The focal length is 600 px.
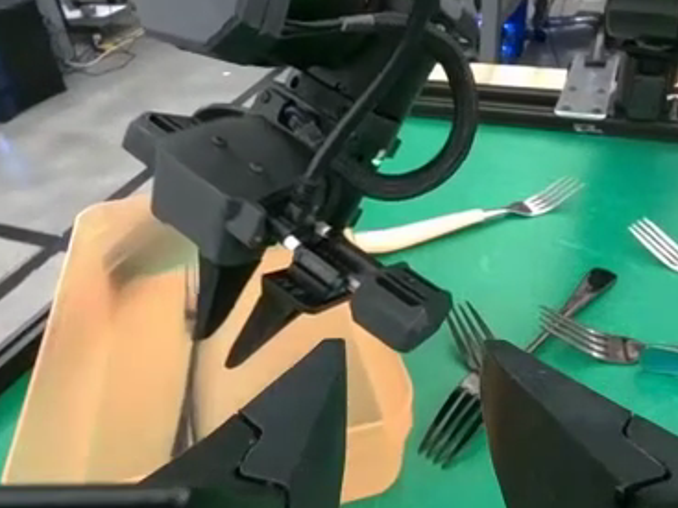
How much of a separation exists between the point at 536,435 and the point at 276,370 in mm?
319

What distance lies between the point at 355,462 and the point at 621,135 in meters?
0.47

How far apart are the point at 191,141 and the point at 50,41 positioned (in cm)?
357.5

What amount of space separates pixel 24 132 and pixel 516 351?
10.831ft

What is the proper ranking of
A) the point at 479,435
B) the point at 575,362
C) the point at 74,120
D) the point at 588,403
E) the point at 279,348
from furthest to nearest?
the point at 74,120
the point at 279,348
the point at 575,362
the point at 479,435
the point at 588,403

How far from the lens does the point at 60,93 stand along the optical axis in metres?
3.37

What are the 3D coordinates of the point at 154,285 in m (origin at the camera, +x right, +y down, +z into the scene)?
(-0.143, 0.025, 0.470)

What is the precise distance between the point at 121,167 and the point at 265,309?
2.41 meters

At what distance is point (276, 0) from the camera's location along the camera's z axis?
19.2 cm

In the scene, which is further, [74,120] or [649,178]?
[74,120]

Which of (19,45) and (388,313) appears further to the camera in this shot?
(19,45)

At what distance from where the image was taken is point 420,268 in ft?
1.51

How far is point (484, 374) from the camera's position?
10.1 centimetres

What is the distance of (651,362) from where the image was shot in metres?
0.36

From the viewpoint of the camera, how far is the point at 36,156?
2.69m

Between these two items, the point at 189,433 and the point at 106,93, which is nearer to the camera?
the point at 189,433

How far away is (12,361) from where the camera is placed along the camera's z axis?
40.0 centimetres

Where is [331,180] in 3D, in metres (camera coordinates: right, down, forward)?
(-0.003, -0.030, 0.242)

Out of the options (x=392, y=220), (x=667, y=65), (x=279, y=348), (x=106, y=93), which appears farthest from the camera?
(x=106, y=93)

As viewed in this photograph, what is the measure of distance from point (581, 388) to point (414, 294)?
0.16 meters

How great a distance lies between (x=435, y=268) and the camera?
0.46 meters

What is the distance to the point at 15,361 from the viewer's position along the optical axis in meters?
0.40

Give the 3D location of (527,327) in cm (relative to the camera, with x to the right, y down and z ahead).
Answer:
(12.6, 4.9, 39.5)
